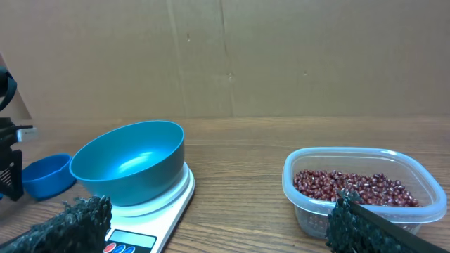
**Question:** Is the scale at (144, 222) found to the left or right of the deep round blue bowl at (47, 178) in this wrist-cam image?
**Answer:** right

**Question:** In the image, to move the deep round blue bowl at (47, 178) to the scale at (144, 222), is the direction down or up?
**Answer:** down

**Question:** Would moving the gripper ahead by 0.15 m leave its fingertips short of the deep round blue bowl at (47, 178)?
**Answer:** Yes

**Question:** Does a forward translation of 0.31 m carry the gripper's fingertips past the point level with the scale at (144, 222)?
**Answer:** Yes

